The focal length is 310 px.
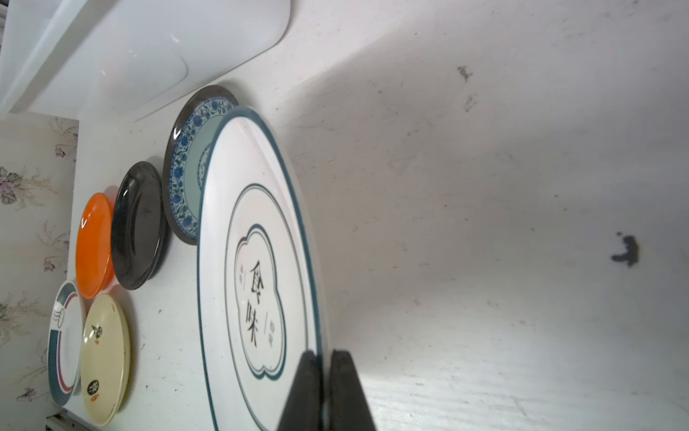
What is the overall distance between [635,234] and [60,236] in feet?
2.854

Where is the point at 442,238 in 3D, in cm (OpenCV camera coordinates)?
(5.5, 1.2, 18.6)

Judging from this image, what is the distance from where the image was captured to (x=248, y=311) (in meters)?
0.170

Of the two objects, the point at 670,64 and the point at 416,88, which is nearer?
the point at 670,64

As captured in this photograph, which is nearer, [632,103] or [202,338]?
[632,103]

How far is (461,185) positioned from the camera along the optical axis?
0.182 meters

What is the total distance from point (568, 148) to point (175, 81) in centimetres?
36.0

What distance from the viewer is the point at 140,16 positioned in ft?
0.699

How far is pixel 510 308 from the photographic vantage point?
167 mm

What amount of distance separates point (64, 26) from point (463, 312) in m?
0.319

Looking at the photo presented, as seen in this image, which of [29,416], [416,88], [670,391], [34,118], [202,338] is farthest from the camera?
[34,118]

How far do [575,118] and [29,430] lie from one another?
0.896m

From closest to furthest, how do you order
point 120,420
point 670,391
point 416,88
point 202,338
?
point 670,391
point 416,88
point 202,338
point 120,420

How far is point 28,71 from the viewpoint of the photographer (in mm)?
251

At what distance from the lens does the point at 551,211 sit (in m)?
0.159

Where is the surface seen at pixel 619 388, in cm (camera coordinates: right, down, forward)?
(11.3, 6.6, 14.5)

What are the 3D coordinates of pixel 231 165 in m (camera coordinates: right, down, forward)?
(-0.066, -0.027, 0.174)

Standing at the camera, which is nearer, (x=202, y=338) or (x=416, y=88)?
(x=416, y=88)

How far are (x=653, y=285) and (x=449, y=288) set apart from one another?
0.080m

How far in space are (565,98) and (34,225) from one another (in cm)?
85.8

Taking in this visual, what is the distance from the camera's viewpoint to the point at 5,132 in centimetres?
56.3

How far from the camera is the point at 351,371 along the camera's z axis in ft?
0.276

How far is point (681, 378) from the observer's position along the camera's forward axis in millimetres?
136
